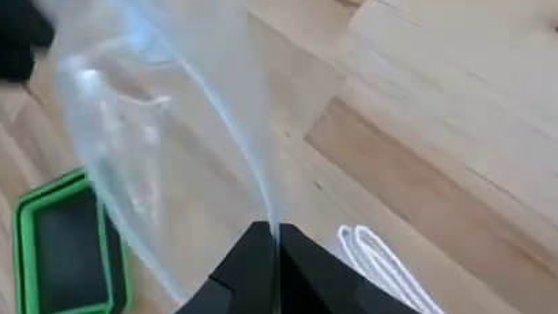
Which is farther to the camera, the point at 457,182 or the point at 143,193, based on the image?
the point at 143,193

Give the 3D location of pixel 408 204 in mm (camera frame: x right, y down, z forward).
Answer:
(65, 24, 230)

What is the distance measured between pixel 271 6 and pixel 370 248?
16.3 cm

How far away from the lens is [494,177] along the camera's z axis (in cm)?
21.4

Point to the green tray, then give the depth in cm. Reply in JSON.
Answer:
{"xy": [70, 253], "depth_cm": 32.9}

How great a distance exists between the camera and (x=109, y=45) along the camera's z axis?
359mm

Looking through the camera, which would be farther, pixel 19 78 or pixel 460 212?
pixel 460 212

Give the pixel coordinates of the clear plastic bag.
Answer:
[158,123]

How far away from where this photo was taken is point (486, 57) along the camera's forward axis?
0.225 metres

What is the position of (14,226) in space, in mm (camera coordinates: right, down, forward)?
(-225, 59, 351)

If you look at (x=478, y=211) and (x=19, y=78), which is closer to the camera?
(x=19, y=78)

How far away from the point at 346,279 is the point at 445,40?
19.2cm

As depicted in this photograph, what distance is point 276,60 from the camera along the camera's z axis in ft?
0.918

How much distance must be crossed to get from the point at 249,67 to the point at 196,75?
4.4cm

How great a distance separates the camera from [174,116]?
311mm

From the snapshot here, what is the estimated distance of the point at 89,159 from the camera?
13.49 inches

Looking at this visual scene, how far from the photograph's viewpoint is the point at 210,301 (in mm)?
66

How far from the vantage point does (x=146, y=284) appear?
11.75 inches

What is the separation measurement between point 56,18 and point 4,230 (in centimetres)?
20.7
